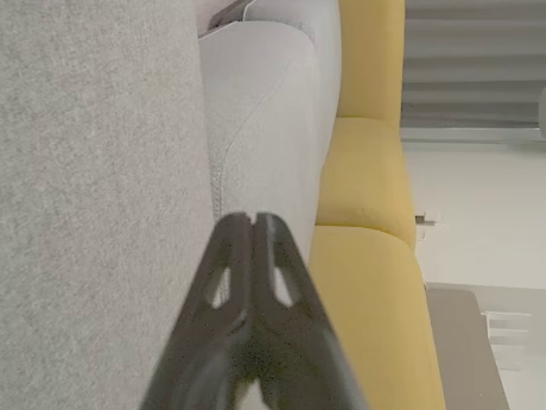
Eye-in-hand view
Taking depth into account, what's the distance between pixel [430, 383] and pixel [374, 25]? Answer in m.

2.01 m

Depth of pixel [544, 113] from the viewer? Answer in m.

3.21 m

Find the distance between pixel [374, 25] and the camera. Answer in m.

2.80 m

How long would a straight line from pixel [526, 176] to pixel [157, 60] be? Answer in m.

3.03 m

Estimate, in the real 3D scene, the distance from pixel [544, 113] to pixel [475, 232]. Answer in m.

1.18 m

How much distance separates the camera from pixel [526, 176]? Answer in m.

3.00 m

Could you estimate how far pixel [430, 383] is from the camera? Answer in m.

1.22 m

